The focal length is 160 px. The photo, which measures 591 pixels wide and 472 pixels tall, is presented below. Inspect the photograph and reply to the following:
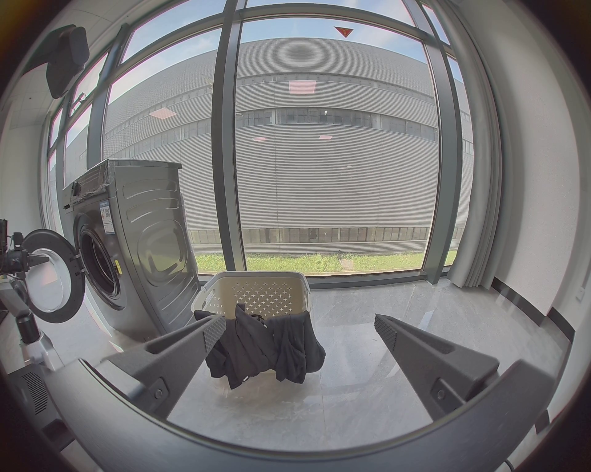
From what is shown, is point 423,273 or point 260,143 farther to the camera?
point 423,273

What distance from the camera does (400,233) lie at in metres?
1.056

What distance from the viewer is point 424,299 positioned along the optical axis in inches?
34.55

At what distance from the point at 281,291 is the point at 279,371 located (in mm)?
318

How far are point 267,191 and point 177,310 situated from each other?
820 millimetres

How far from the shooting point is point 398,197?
97.3 cm

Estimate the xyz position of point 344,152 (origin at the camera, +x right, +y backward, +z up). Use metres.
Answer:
(0.298, -0.891, 0.507)

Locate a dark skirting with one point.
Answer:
(531,312)

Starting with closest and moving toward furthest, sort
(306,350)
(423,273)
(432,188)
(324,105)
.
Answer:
(306,350)
(324,105)
(432,188)
(423,273)

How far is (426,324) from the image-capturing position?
2.234 feet

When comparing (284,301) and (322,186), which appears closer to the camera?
(284,301)

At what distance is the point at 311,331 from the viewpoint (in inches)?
16.94

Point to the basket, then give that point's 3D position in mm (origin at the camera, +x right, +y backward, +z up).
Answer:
(259, 295), at (-158, -679, -264)

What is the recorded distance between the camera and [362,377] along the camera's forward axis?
1.595 feet

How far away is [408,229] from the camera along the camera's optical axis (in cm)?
104.5

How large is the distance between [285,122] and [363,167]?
1.804ft

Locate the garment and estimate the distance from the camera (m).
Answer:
(265, 347), 0.398 m

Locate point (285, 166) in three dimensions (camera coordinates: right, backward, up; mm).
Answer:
(-59, -921, 417)

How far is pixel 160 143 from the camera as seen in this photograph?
83.7cm

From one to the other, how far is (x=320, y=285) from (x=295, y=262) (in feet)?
0.781
